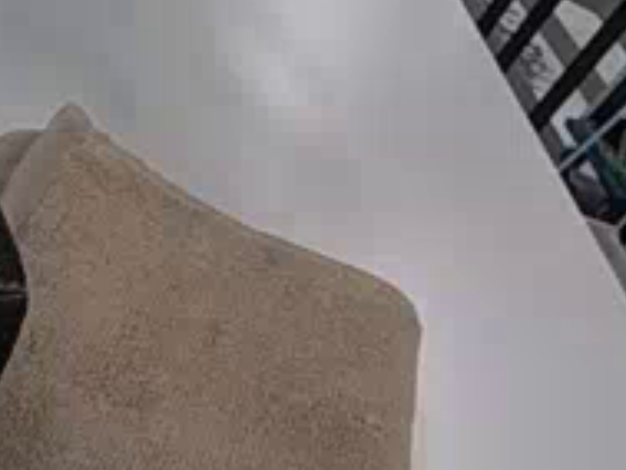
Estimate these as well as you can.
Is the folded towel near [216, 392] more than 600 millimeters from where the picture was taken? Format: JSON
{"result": false}

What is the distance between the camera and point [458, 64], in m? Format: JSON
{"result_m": 0.668}

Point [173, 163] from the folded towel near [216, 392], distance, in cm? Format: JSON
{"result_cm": 16.0}

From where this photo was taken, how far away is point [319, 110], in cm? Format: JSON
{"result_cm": 48.8}

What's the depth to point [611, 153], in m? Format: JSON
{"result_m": 2.667}

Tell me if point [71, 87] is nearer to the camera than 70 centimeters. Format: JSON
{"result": true}

